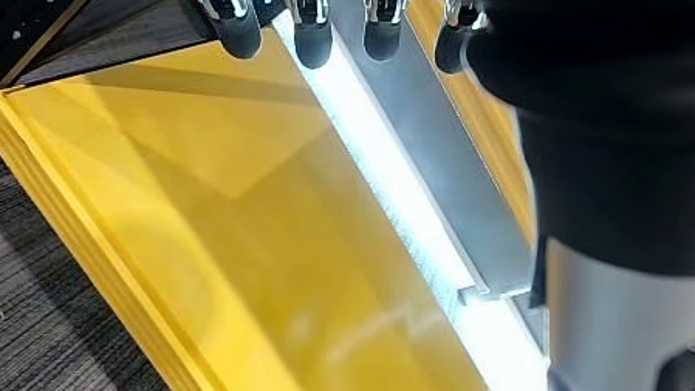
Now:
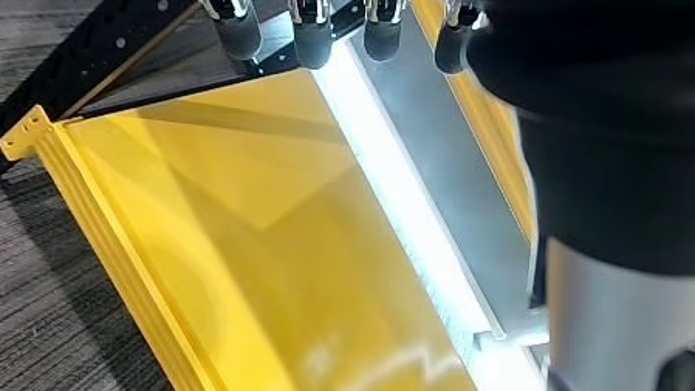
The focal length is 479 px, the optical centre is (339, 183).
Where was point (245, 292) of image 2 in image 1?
[218, 261]
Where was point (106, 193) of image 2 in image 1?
[57, 166]
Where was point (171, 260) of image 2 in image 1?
[134, 232]
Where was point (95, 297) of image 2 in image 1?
[64, 276]
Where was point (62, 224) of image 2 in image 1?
[22, 203]
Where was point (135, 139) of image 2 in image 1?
[86, 108]
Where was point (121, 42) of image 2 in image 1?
out of view
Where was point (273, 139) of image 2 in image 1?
[239, 102]
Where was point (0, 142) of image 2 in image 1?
out of view
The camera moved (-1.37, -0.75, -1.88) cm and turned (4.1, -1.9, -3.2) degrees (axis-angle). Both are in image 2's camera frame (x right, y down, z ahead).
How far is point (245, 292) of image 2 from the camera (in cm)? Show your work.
Same point in image 1: (218, 261)
Lens distortion: small
With the camera's turn undone = (218, 261) rotated by (-4.1, 1.9, 3.2) degrees = (228, 289)
Shift in x = 228 - 245 = -17 px
Pixels from centre = 228 - 339 = -111 px
Depth = (focal length * move right - pixels from centre * move ahead) / shift = (479 * (-1.37) - (-111) * (-1.88)) / (-17) = (-656.23 - 208.68) / (-17) = -864.91 / (-17) = 50.9 cm
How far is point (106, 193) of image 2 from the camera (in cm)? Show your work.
Same point in image 1: (57, 166)
Lens distortion: small
With the camera's turn undone = (57, 166) rotated by (-4.1, 1.9, 3.2) degrees = (79, 185)
Shift in x = 79 - 106 = -27 px
Pixels from centre = 79 - 339 = -260 px
Depth = (focal length * move right - pixels from centre * move ahead) / shift = (479 * (-1.37) - (-260) * (-1.88)) / (-27) = (-656.23 - 488.8) / (-27) = -1145.03 / (-27) = 42.4 cm
